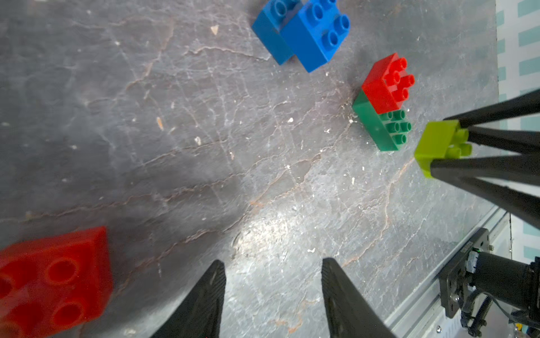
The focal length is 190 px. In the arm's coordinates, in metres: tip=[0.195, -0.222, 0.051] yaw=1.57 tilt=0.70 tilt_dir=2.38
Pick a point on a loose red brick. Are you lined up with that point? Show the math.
Loose red brick: at (55, 278)
Where the gripper would land if lowered vertically: (242, 243)
Offset right in the image ≈ -0.082 m
Offset up in the image ≈ 0.010 m (measured parallel to the ground, though from here the point appears below the landing spot)
Image right, in the arm's axes = (cos(yaw), sin(yaw)) = (cos(1.57), sin(1.57)) = (0.001, 1.000)
Image up, in the arm's axes = (-sin(yaw), cos(yaw)) = (-1.000, 0.001)
Move = offset right × image right + offset up × image up = -0.082 × (0.001, 1.000) + 0.010 × (-1.000, 0.001) = (-0.010, -0.082) m
New position = tip + move = (0.195, -0.222) + (-0.010, -0.082) = (0.185, -0.304) m
Distance to move = √((-0.010)² + (-0.082)²) = 0.083 m
Lined up (within 0.02 m)? 0.083 ≥ 0.02, so no
